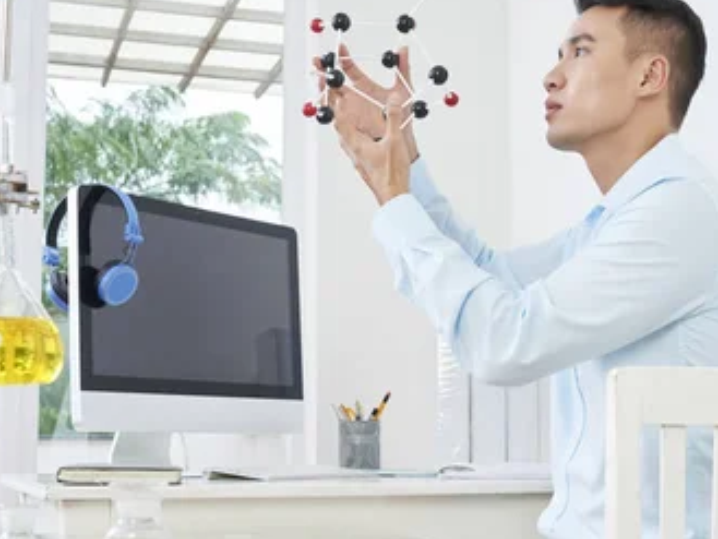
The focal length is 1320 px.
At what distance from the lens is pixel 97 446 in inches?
125

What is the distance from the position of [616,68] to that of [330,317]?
50.1 inches

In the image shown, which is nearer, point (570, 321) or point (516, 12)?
point (570, 321)

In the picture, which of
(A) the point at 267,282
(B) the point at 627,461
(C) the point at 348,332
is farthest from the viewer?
(C) the point at 348,332

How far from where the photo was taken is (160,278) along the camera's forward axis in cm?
230

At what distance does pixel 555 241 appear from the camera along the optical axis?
2.34 meters

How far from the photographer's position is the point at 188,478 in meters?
2.00

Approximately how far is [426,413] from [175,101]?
3.27 feet

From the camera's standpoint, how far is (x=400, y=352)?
123 inches

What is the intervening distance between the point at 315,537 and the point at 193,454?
1380 mm

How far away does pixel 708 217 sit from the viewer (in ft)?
5.62

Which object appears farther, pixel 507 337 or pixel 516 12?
pixel 516 12

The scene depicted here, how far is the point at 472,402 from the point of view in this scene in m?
2.58

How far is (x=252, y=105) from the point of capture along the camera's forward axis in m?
3.39

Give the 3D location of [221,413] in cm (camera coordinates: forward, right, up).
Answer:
(232, -24, -25)

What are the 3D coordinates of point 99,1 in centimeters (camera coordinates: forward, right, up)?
(333, -64, 66)

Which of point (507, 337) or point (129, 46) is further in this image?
point (129, 46)

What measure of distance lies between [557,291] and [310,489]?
46 cm

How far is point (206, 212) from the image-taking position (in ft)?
7.89

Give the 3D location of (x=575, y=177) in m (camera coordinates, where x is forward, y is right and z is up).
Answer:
(2.98, 0.49, 0.21)

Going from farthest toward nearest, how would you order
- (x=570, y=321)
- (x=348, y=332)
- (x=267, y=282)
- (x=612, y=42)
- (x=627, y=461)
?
1. (x=348, y=332)
2. (x=267, y=282)
3. (x=612, y=42)
4. (x=570, y=321)
5. (x=627, y=461)

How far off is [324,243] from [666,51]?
1.27 meters

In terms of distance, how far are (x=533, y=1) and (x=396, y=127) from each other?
1.52 metres
